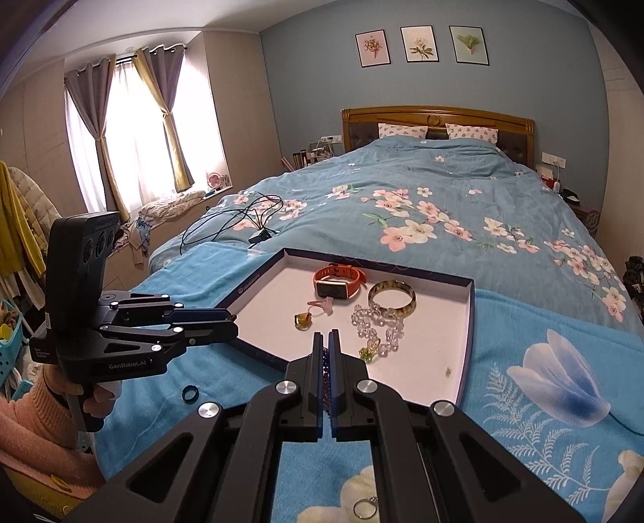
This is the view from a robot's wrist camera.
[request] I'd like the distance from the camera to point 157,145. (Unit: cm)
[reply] 181.9cm.
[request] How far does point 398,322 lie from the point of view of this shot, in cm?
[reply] 27.9cm.
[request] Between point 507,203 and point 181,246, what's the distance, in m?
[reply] 1.351m.
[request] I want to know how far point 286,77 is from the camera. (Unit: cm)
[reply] 209.4cm.
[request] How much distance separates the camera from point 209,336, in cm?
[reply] 16.7cm.
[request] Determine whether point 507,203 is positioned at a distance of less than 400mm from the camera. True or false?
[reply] False.
